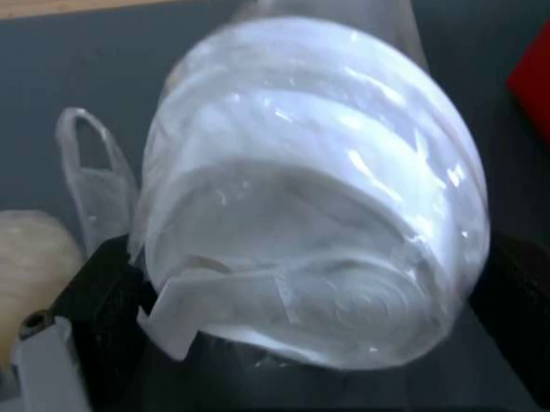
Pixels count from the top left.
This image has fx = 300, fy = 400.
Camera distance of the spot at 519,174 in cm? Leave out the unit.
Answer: 15.3
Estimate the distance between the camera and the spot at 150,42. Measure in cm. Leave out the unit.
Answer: 19.4
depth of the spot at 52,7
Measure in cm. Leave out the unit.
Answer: 20.9
